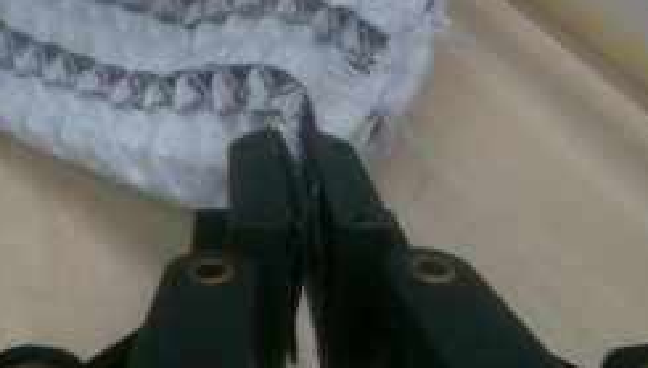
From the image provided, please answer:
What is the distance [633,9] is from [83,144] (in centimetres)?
14.9

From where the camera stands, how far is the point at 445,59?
17.2 centimetres

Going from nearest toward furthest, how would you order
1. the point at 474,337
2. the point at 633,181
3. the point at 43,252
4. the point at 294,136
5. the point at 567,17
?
the point at 474,337 < the point at 294,136 < the point at 43,252 < the point at 633,181 < the point at 567,17

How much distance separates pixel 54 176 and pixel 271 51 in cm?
6.1

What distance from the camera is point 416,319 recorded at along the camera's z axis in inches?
2.52

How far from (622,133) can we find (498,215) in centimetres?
4.7

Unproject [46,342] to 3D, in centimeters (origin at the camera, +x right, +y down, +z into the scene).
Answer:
(-5.9, 3.4, 11.8)

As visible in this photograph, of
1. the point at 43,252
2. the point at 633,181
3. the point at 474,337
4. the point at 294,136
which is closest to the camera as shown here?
the point at 474,337

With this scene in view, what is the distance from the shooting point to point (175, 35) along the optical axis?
0.14 m

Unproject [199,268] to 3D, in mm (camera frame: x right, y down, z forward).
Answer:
(-15, 10, 68)

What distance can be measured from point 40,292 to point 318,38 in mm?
83

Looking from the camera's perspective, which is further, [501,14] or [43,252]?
[501,14]

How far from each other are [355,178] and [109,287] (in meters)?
0.07

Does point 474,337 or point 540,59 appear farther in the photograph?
point 540,59

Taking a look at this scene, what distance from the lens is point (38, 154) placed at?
0.438 feet

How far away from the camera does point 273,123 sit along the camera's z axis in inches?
4.35

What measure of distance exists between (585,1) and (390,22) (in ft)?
0.28

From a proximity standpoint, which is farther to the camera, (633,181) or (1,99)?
(633,181)

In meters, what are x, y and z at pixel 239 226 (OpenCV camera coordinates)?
(-0.011, 0.005, 0.075)

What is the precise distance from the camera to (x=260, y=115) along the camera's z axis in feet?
0.37

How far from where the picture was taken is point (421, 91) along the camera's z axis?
6.49 inches

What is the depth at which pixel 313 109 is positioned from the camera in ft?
0.37

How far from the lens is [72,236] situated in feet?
0.42
